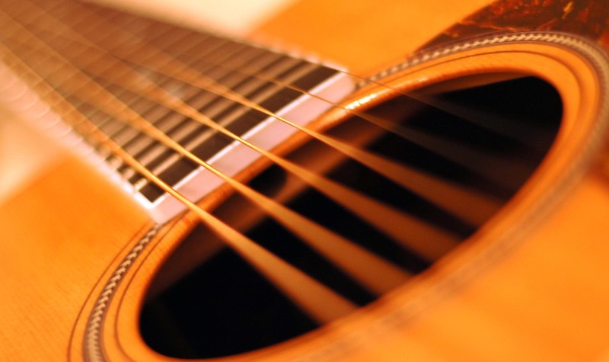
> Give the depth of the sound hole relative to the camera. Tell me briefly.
Approximately 7.8 inches.
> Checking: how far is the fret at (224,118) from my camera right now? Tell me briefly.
Somewhere near 8.4 inches.
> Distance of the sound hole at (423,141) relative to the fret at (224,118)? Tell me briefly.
They're about 1.9 inches apart.
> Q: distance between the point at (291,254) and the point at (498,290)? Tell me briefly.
My estimate is 2.3 inches.
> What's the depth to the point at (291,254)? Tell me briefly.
About 7.5 inches from the camera.
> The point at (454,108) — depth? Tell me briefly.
7.9 inches, roughly.
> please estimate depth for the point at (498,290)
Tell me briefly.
About 5.6 inches from the camera.
